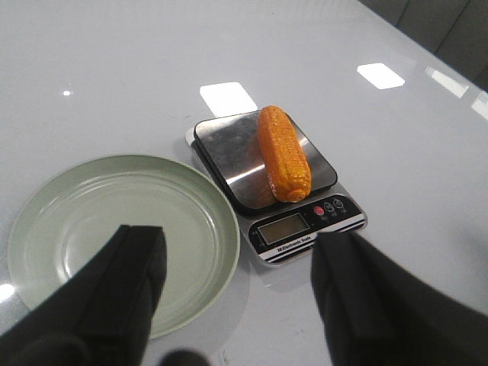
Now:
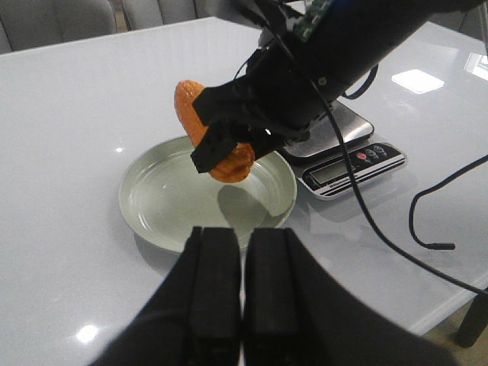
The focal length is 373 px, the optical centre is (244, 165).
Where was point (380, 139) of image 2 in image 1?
[341, 190]
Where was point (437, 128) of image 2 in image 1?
[400, 177]
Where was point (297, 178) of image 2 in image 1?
[242, 233]
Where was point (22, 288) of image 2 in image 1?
out of view
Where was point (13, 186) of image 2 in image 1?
out of view
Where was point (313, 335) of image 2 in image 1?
on the gripper
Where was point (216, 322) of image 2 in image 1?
on the gripper
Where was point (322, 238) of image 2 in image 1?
[259, 315]
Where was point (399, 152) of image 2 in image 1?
[359, 211]
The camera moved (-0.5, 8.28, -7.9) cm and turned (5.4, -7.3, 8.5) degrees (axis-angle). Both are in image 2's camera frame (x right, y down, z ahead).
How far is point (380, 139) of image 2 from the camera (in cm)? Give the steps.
Same point in image 1: (341, 190)
Lens distortion: small
Without the rotation = (341, 190) rotated by (-5.4, 7.3, -8.5) degrees = (400, 208)
Parallax in y = 208 - 139 = 69 px
Pixels from centre = 208 - 165 = 43 px
Depth = (focal length · move down - pixels from centre · move ahead) / parallax = (373 · 8.28 - 43 · (-7.9)) / 69 = (3088.44 - (-339.7)) / 69 = 3428.14 / 69 = 49.7 cm
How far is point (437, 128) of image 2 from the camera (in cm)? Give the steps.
Same point in image 1: (400, 177)
Lens distortion: small
Without the rotation = (400, 177) rotated by (-5.4, 7.3, -8.5) degrees = (463, 186)
Parallax in y = 186 - 128 = 58 px
Pixels from centre = 186 - 165 = 21 px
Depth = (focal length · move down - pixels from centre · move ahead) / parallax = (373 · 8.28 - 21 · (-7.9)) / 58 = (3088.44 - (-165.9)) / 58 = 3254.34 / 58 = 56.1 cm
